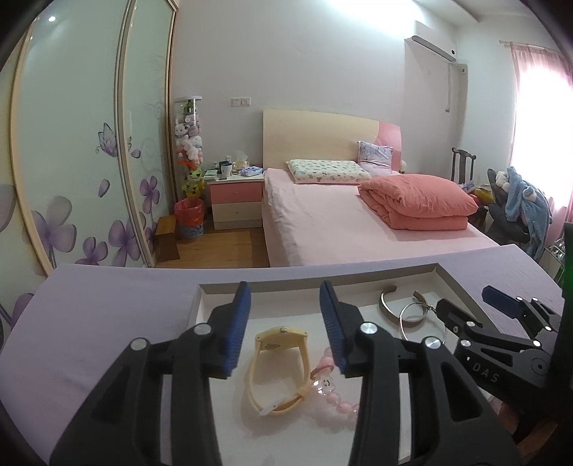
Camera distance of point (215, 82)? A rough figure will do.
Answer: about 5 feet
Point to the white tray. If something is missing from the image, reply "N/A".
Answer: (370, 295)
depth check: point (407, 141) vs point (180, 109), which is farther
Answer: point (407, 141)
